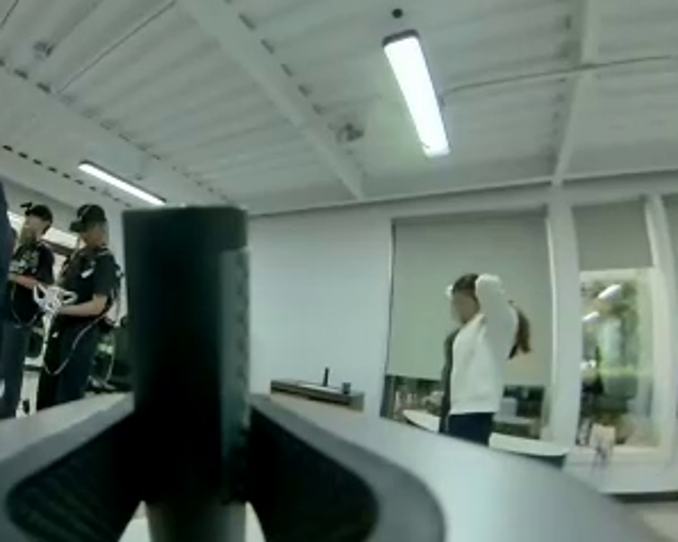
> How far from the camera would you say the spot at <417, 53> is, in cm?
approx. 163.9 centimetres
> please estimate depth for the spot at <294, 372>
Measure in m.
approx. 3.815 metres
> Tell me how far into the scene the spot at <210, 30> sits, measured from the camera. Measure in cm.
approx. 148.4 centimetres
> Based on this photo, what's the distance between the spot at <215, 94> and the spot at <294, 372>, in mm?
approx. 2932 millimetres
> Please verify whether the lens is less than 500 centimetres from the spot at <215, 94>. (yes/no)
yes
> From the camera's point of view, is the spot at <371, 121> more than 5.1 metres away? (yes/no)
no
